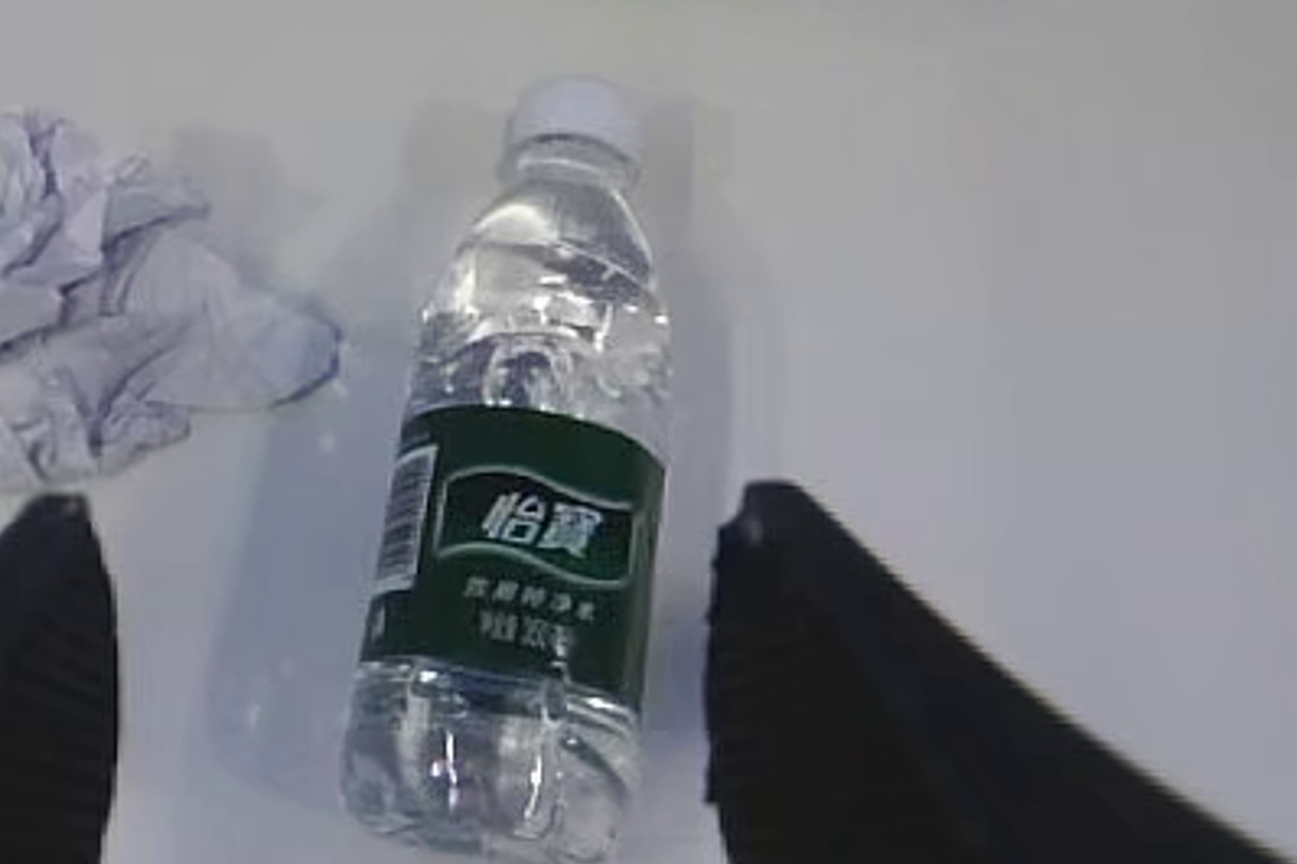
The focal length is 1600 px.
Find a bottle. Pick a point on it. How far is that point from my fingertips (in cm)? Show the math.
Where the fingertips would meet: pixel (401, 535), depth ≈ 12.1 cm
Bottle: pixel (493, 735), depth ≈ 31.0 cm
Ahead = object depth - fingertip depth = 31.0 - 12.1 = 18.9 cm
Right of the fingertips ≈ 1.6 cm
Down from the fingertips ≈ 7.8 cm
Distance = √(ahead² + right² + down²) = √(18.9² + 1.6² + 7.8²) = 20.5 cm
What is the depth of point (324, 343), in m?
0.408
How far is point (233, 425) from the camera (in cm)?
40.4
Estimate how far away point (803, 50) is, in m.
0.442
